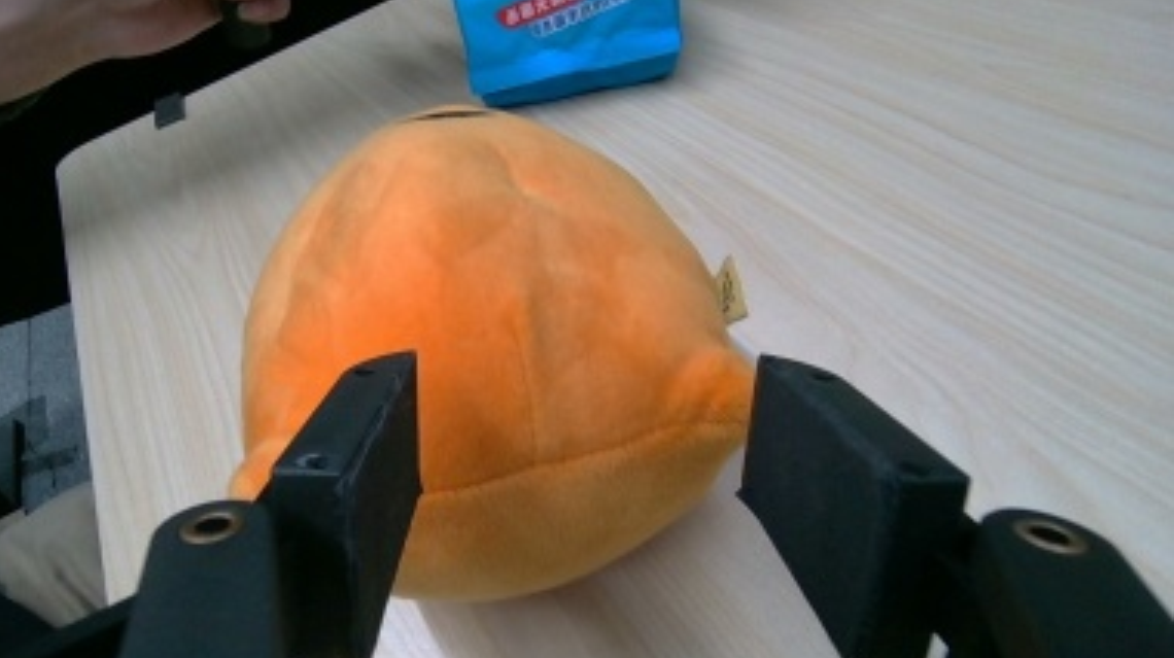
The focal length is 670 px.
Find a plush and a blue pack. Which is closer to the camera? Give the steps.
Plush: pixel (480, 251), depth ≈ 11.4 cm
Blue pack: pixel (566, 38), depth ≈ 33.5 cm
Comparison: 11.4 < 33.5
Closer to the camera: plush
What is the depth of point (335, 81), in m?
0.45
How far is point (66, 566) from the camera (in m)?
0.34
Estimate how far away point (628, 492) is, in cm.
12.0
